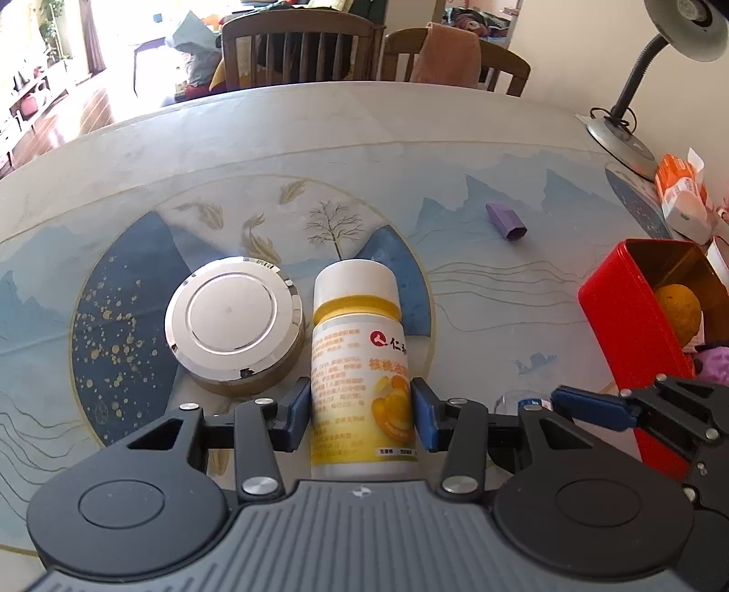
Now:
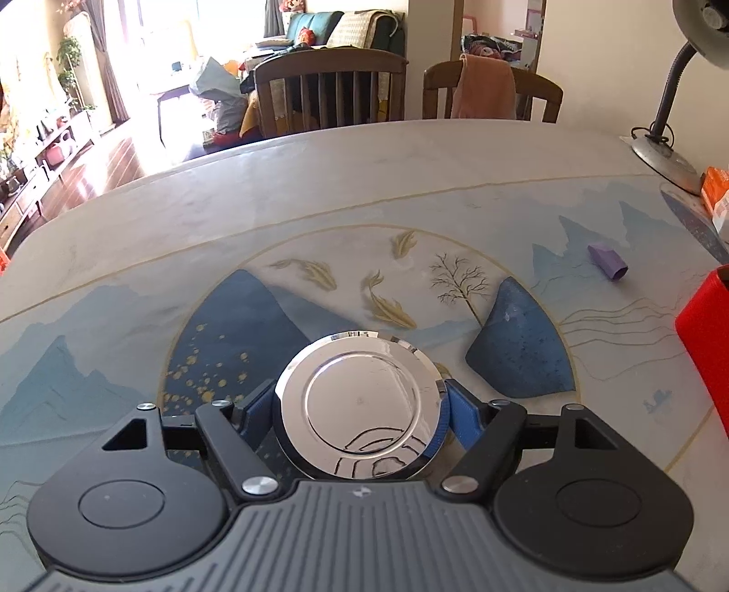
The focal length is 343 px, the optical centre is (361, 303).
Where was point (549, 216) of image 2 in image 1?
[454, 175]
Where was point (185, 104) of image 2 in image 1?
[162, 55]
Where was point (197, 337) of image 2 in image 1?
[108, 267]
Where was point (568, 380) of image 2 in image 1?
[424, 325]
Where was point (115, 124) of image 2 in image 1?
[91, 74]
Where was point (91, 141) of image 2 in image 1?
[66, 91]
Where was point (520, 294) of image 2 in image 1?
[393, 241]
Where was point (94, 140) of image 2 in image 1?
[69, 90]
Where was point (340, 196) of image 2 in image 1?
[251, 148]
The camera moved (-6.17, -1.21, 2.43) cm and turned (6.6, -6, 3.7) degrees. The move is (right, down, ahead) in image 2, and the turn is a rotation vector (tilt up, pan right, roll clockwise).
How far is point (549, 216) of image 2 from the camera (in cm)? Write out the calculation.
In image 1: (454, 175)
Lens distortion: too large to triangulate
Estimated depth ~ 27.3 cm
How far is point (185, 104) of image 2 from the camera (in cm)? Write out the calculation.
In image 1: (162, 55)
Lens distortion: too large to triangulate
Estimated depth ~ 227.7 cm
